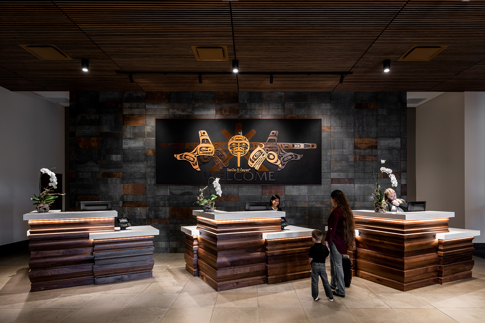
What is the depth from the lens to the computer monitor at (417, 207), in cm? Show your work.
Edge pixels: (407, 206), (425, 206)
Actual size parallel to the image plane ≈ 32.6 cm
Apparent size = 425 - 407 = 18 px
Focal length ≈ 310 px
Depth = focal length * actual size / apparent size = 310 * 32.6 / 18 = 561.4 cm
